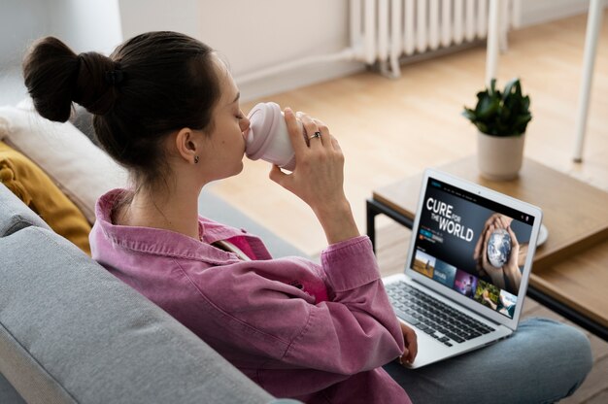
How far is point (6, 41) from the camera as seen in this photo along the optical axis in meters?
2.85

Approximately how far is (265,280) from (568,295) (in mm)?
905

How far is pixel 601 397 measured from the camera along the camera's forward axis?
83.5 inches

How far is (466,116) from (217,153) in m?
1.22

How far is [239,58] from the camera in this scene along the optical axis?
3.99 meters

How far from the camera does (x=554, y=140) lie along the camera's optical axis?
361cm

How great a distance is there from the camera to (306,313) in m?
1.23

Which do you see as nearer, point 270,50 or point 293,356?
point 293,356

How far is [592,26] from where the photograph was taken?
3.14m

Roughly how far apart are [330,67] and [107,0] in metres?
1.71

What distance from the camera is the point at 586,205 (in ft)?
7.47

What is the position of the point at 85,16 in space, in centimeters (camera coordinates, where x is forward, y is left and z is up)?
(292, 72, 61)

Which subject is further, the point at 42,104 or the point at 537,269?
the point at 537,269

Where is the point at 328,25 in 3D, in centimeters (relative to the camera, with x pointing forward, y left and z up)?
(422, -12, 84)

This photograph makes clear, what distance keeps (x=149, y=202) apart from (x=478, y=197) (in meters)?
0.76

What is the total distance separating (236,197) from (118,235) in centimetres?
201

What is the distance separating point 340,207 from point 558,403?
1020 millimetres

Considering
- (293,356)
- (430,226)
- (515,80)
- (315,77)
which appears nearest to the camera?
(293,356)

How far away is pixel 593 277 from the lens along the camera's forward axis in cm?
200

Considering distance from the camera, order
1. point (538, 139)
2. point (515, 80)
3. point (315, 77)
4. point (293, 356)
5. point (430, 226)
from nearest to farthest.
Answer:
point (293, 356) < point (430, 226) < point (515, 80) < point (538, 139) < point (315, 77)

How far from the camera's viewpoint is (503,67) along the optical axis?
434 centimetres

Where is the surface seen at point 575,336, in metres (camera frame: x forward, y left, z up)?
(1.66, -0.51, -0.25)

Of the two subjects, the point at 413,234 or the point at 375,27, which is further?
the point at 375,27
